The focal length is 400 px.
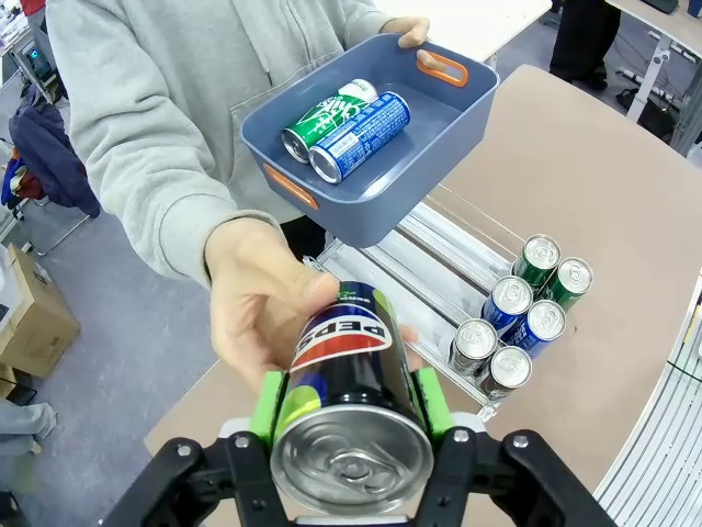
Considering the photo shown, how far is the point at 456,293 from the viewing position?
61.3 cm

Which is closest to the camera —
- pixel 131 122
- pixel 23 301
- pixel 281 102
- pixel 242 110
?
pixel 131 122

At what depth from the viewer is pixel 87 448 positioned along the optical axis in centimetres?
139.4

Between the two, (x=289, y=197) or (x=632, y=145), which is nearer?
(x=289, y=197)

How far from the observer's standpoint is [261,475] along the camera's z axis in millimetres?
87

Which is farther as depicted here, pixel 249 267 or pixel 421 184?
pixel 421 184

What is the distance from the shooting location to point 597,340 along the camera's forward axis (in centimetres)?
54.8

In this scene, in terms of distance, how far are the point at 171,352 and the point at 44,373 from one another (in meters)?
0.824

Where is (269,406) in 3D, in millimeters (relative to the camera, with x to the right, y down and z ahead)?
(-27, 46, 120)

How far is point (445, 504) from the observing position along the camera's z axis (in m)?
0.078

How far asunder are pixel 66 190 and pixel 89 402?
113.2 cm

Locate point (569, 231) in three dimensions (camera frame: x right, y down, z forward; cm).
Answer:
(39.2, -6.3, 63.7)

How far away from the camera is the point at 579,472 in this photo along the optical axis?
466 mm

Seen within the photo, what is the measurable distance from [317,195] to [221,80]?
0.795ft

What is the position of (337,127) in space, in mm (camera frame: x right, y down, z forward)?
(-18, -162, 446)

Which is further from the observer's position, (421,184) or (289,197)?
(289,197)

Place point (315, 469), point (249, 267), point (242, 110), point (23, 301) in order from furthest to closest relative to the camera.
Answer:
point (23, 301) > point (242, 110) > point (249, 267) > point (315, 469)

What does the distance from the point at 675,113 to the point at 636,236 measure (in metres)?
2.178

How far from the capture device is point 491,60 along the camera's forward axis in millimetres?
1120

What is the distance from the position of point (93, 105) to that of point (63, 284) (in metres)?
2.027

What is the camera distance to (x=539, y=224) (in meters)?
0.650

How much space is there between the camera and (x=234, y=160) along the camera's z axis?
55.0cm

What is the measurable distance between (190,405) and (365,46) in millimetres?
610
